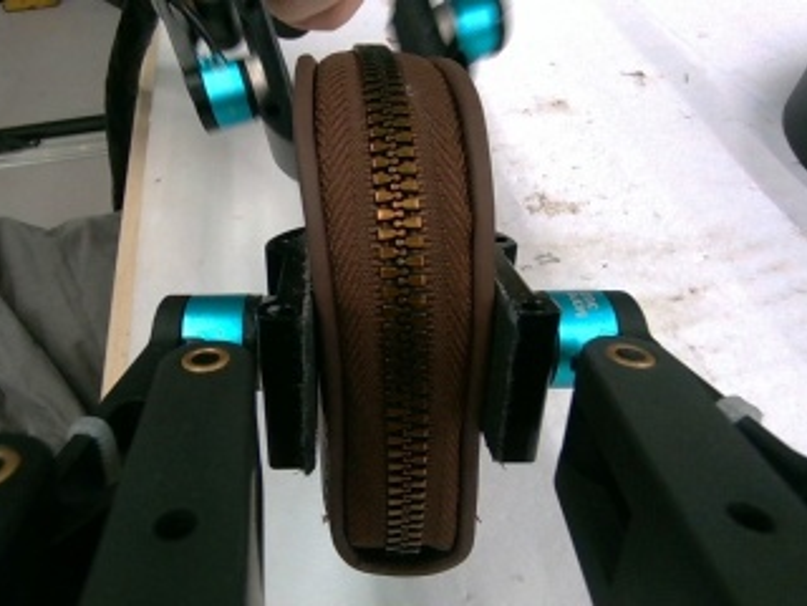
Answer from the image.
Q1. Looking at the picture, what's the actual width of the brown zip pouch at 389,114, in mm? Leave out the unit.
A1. 29

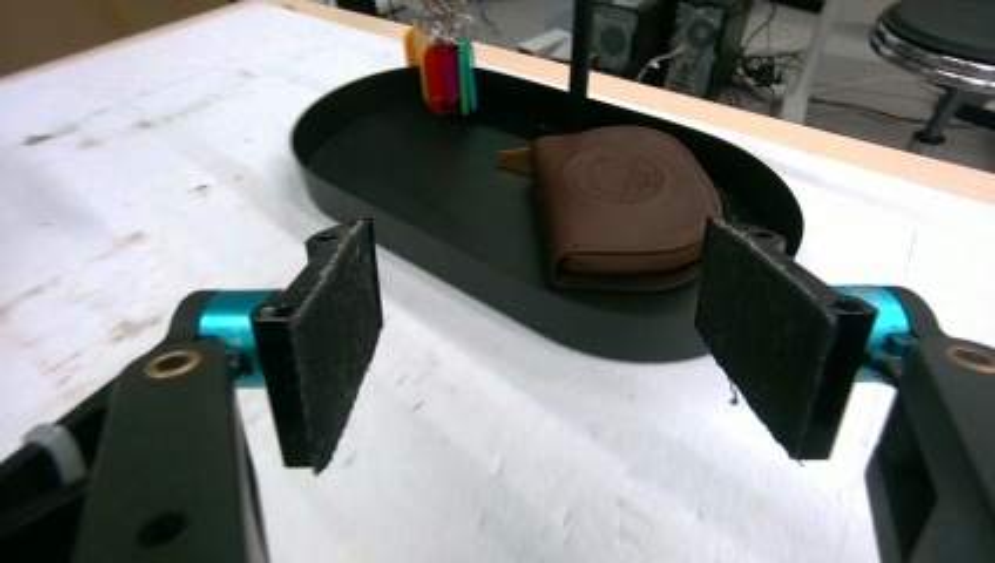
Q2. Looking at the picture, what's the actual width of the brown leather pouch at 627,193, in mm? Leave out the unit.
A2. 83

